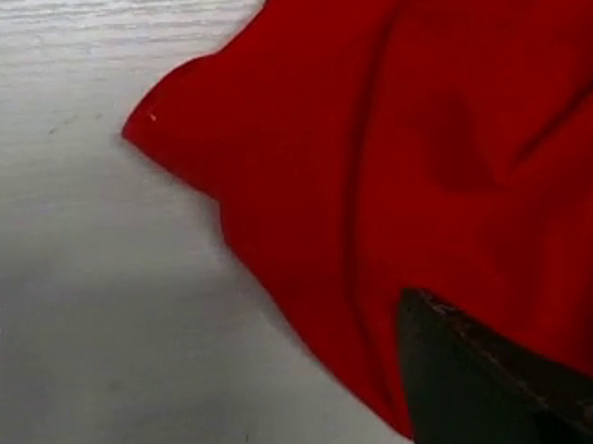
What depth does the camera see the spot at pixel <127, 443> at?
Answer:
228 mm.
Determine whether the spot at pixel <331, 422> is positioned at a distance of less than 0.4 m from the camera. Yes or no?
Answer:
Yes.
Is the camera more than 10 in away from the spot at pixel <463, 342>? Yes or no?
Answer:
No.
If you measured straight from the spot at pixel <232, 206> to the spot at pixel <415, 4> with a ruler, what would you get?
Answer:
73 mm.
